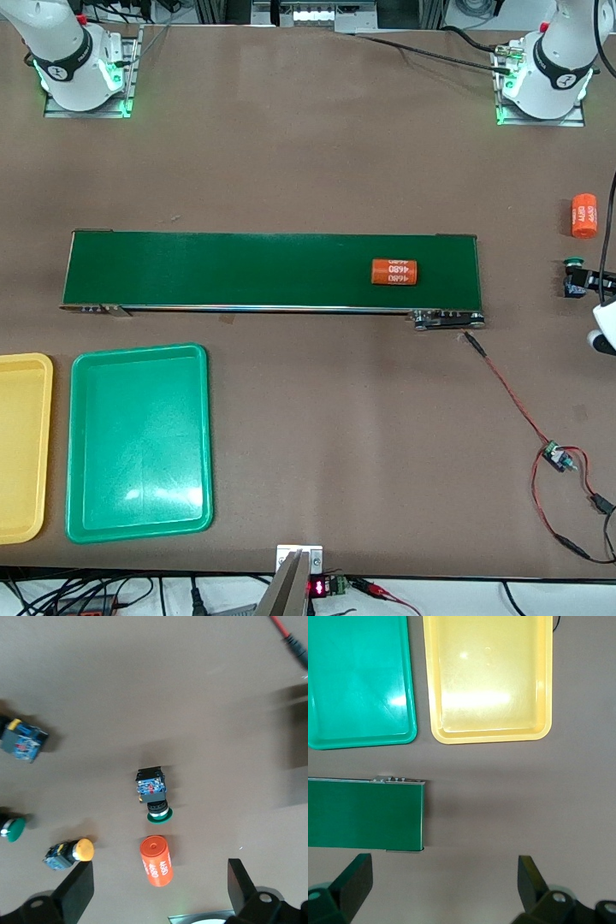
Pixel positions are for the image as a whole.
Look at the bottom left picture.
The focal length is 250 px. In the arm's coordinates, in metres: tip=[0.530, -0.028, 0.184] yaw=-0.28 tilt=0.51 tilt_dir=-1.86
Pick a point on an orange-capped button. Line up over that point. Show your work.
Orange-capped button: at (69, 852)
Spot straight below the gripper: (169, 737)
Gap right in the image ≈ -0.172 m
Gap up in the image ≈ -0.195 m
Image right, in the arm's axes = (cos(yaw), sin(yaw)) = (cos(-0.28), sin(-0.28)) = (0.961, -0.276)
Image up, in the arm's axes = (-sin(yaw), cos(yaw)) = (0.276, 0.961)
Move = gap right · image right + gap up · image up = -0.172 · (0.961, -0.276) + (-0.195) · (0.276, 0.961) = (-0.219, -0.140) m
New position = tip + move = (0.530, -0.028) + (-0.219, -0.140) = (0.311, -0.168) m
Distance to move = √((-0.219)² + (-0.140)²) = 0.260 m
Lined up before the move (within 0.02 m)? 0.260 ≥ 0.02, so no
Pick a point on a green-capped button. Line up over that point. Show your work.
Green-capped button: at (154, 792)
Spot straight below the gripper: (169, 737)
Gap right in the image ≈ -0.022 m
Gap up in the image ≈ -0.068 m
Image right, in the arm's axes = (cos(yaw), sin(yaw)) = (cos(-0.28), sin(-0.28)) = (0.961, -0.276)
Image up, in the arm's axes = (-sin(yaw), cos(yaw)) = (0.276, 0.961)
Move = gap right · image right + gap up · image up = -0.022 · (0.961, -0.276) + (-0.068) · (0.276, 0.961) = (-0.040, -0.059) m
New position = tip + move = (0.530, -0.028) + (-0.040, -0.059) = (0.490, -0.087) m
Distance to move = √((-0.040)² + (-0.059)²) = 0.071 m
Lined up before the move (within 0.02 m)? 0.071 ≥ 0.02, so no
